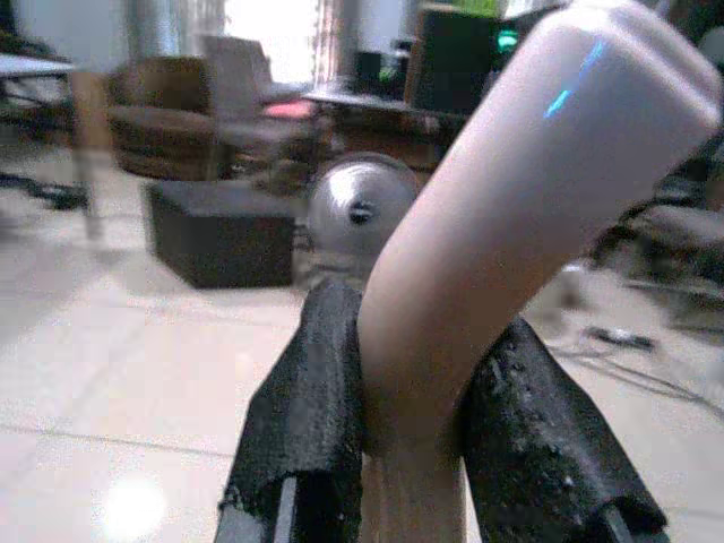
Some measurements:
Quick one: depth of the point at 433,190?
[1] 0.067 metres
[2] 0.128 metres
1
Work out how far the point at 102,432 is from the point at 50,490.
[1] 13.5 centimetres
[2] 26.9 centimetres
1
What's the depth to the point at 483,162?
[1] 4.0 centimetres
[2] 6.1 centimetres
2
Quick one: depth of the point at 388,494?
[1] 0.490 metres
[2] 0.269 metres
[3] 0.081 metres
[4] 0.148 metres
3
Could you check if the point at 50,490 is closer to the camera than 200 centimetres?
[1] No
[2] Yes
2
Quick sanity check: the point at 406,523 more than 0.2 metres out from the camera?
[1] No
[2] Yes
1
